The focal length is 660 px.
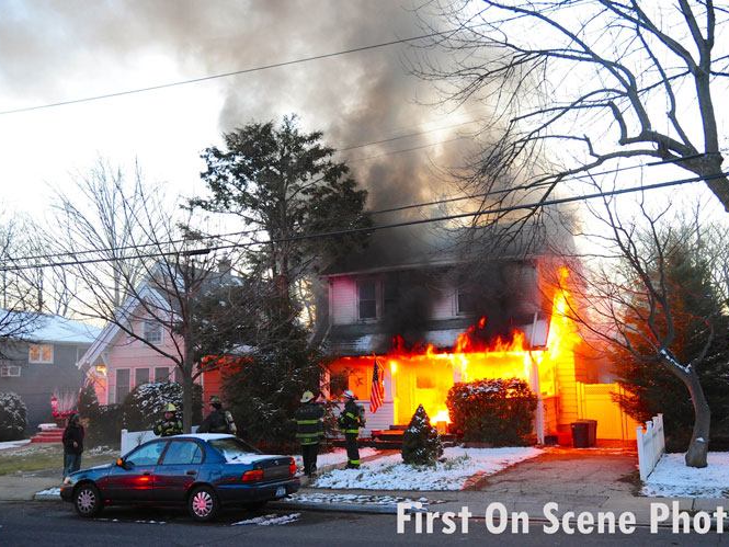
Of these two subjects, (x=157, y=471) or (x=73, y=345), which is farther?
(x=73, y=345)

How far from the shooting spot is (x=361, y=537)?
837 cm

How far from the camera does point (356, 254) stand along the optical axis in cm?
2408

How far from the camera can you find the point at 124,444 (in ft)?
49.9

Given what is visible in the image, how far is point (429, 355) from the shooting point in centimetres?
1953

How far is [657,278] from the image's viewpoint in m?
15.8

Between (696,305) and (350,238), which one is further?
(350,238)

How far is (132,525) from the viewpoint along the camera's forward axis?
32.1 ft

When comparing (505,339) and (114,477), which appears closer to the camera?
(114,477)

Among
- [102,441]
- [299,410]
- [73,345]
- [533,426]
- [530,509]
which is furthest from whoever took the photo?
[73,345]

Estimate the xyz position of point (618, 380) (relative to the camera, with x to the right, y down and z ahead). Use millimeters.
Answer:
(6100, 2577, 15923)

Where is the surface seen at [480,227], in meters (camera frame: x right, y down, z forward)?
(2.19, -0.87, 12.52)

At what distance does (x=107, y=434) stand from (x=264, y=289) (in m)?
10.4

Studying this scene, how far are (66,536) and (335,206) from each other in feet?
49.9

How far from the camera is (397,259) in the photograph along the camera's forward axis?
74.5 feet

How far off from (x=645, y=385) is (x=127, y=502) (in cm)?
1119

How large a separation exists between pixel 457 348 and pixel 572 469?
610 centimetres

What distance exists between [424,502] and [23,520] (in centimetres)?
637

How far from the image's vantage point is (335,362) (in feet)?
68.9

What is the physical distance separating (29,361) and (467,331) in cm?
2317

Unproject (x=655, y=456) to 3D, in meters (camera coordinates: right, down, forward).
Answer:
(5.54, 3.49, 12.67)

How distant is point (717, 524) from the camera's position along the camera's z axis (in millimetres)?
8349

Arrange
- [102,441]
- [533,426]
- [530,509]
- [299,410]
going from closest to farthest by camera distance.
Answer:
[530,509] → [299,410] → [533,426] → [102,441]
